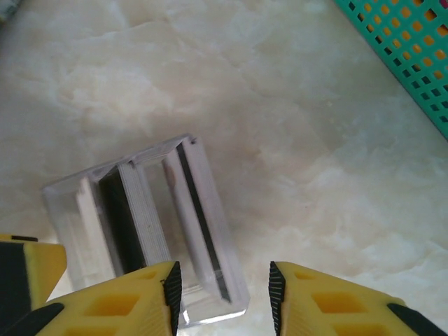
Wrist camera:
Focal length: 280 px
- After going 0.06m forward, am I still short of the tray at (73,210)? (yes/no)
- yes
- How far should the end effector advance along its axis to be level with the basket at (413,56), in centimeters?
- 12.6cm
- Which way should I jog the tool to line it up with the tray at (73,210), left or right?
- left
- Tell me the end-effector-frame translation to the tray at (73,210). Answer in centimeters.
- 11.6cm left / 4.7cm down / 10.8cm forward
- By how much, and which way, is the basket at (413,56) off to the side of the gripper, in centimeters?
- 12.5cm right
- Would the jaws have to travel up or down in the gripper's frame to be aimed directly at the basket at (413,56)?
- up
